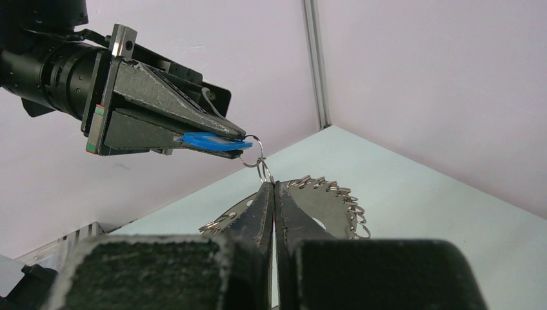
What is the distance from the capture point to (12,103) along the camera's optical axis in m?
0.554

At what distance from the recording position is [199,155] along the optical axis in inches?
31.38

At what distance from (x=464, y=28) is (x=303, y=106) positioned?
1.639 ft

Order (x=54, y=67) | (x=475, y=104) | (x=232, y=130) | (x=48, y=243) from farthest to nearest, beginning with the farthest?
(x=48, y=243), (x=475, y=104), (x=54, y=67), (x=232, y=130)

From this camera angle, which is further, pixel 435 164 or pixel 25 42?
pixel 435 164

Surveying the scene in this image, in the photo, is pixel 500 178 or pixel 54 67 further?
pixel 500 178

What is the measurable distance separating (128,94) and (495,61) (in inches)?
21.34

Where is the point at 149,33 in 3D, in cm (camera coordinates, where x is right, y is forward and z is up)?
(-28.4, 61.8, 27.5)

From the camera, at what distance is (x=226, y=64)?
73.3cm

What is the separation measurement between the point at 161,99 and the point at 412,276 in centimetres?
15.2

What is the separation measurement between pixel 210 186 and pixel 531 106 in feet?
2.231

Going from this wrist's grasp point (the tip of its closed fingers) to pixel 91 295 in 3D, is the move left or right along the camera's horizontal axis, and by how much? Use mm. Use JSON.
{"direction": "left", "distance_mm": 20}

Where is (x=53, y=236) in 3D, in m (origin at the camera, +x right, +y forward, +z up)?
(-0.557, 0.687, -0.201)

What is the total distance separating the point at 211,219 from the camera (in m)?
0.640

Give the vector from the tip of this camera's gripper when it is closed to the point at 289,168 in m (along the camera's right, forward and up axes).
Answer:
(0.039, 0.597, -0.017)

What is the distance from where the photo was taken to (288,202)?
0.110 metres

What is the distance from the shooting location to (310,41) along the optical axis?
815 mm

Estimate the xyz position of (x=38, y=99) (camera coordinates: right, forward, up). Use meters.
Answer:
(-0.176, 0.203, 0.042)

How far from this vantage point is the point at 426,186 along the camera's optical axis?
588mm

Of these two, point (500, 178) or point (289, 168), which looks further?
point (289, 168)

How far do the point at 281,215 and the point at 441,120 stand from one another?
59.7 centimetres

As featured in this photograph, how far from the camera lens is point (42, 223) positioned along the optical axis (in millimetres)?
665

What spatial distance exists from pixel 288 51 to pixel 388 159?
41.5cm

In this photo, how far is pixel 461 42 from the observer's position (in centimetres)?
48.0

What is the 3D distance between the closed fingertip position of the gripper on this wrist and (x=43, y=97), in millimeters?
185

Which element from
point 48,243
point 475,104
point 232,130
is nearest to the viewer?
point 232,130

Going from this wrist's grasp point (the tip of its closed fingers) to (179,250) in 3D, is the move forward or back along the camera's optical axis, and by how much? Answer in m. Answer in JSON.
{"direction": "back", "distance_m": 0.116}
